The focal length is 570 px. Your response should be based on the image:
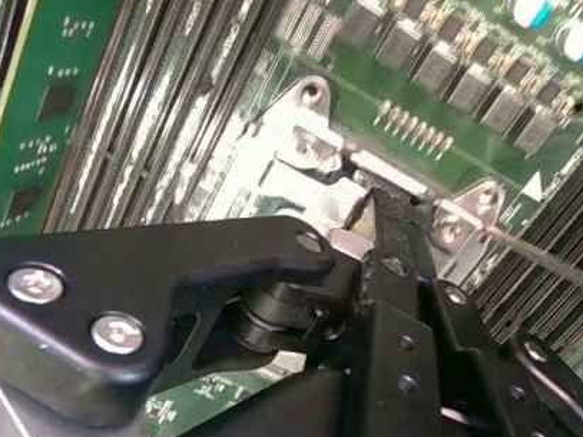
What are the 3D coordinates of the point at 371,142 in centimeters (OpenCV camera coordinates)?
(2.1, -2.0, 15.2)

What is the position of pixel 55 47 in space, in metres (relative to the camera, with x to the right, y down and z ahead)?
(-0.049, -0.036, 0.127)

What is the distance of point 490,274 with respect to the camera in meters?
0.164

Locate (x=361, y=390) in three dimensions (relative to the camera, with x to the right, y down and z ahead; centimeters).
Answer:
(1.0, 2.3, 7.6)

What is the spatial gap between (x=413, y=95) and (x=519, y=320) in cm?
7.8

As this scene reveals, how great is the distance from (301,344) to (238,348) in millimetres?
13

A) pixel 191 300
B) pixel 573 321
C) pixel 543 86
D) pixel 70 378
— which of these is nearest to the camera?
pixel 70 378

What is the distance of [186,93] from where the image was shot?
0.151 meters

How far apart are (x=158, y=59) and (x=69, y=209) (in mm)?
51

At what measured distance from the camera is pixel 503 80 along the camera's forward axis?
0.458ft

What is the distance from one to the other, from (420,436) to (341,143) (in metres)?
0.092

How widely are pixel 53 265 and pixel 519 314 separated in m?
0.139

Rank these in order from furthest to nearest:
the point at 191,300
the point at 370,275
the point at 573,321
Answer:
the point at 573,321
the point at 370,275
the point at 191,300

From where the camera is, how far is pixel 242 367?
0.106 m

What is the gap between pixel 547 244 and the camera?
15.8cm

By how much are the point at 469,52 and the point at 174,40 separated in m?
0.072

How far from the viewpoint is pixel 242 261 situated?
97 millimetres

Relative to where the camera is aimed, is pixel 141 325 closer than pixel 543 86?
Yes

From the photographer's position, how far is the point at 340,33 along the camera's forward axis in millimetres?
138

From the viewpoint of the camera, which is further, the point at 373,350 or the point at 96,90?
the point at 96,90

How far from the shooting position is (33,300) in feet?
0.226

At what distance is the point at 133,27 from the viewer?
0.144m
